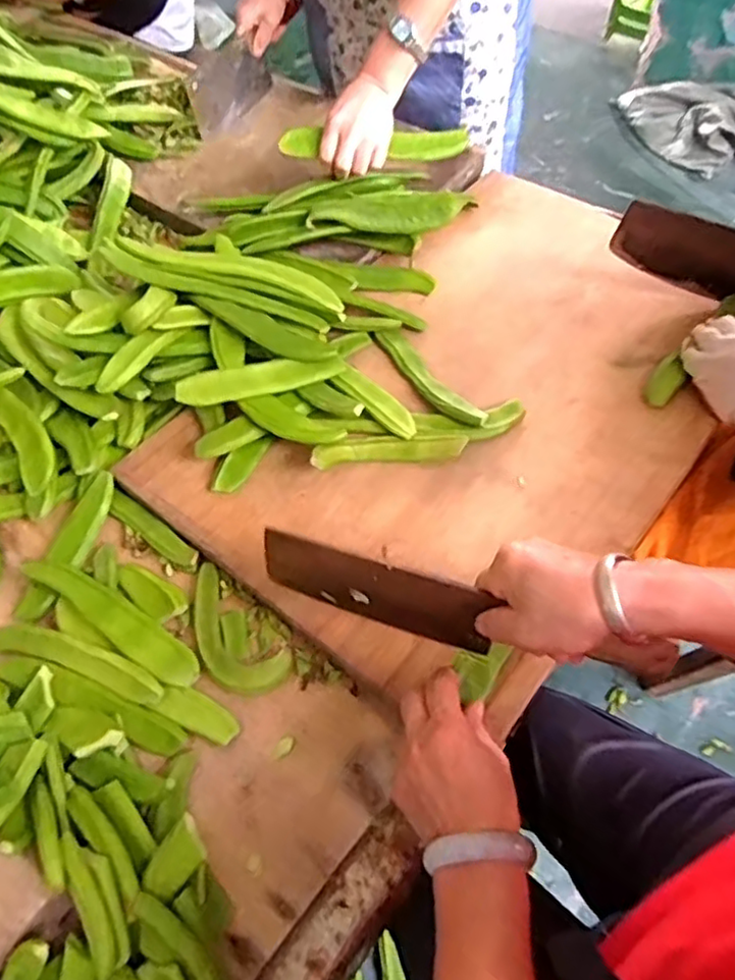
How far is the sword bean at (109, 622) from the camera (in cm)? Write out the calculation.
Edges: (34, 561), (196, 680)
Actual size ≈ 16.7 cm
Size in the image = √((196 − 34)² + (680 − 561)²) = 201 px
Focal length ≈ 660 px
Depth = focal length × actual size / size in the image = 660 × 16.7 / 201 = 54.8 cm
